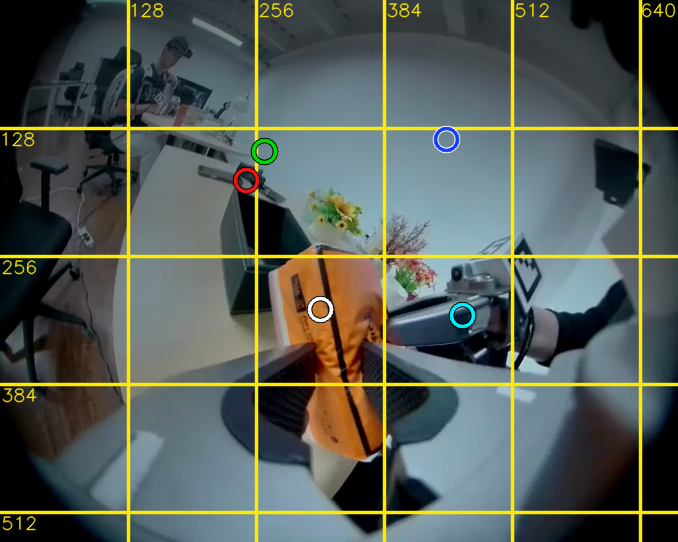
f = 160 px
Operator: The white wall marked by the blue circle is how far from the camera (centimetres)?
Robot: 71.2 cm
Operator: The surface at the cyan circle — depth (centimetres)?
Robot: 11.3 cm
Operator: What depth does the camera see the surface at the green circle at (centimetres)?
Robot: 177.1 cm
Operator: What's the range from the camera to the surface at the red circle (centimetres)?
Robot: 56.5 cm
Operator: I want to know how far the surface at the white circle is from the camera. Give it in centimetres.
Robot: 11.3 cm
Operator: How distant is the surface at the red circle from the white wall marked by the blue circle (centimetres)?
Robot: 114.9 cm
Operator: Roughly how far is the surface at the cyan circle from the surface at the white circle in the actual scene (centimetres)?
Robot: 11.9 cm
